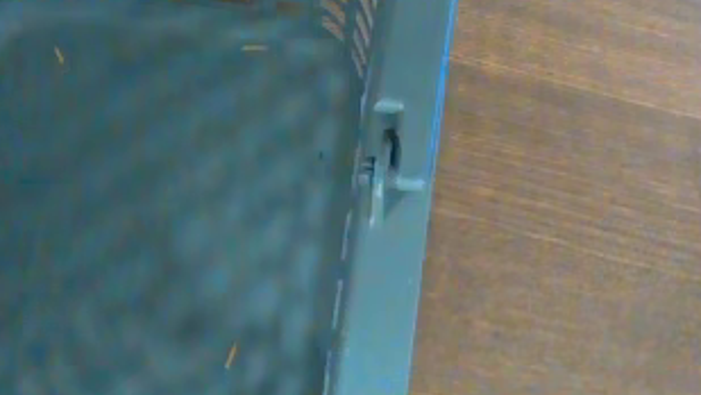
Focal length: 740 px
farther from camera: the point at <420, 46> or the point at <55, 105>?
Answer:
The point at <55, 105>.
How far does the camera sit from the point at <266, 69>? Round it.
Answer:
0.46 m.
how far is the point at <55, 105> from the point at <656, 253> in real life
Round it.
Answer:
0.38 m.
please estimate depth for the point at <488, 116>
Round it.
Answer:
0.47 m.
The point at <677, 182> — depth? Round it.
Answer:
0.45 m.
how far away is the point at <296, 246> from the camera in this shot
Round it.
Answer:
0.45 m.
Depth estimate for the point at <656, 253>, please. Round it.
Answer:
0.45 m.
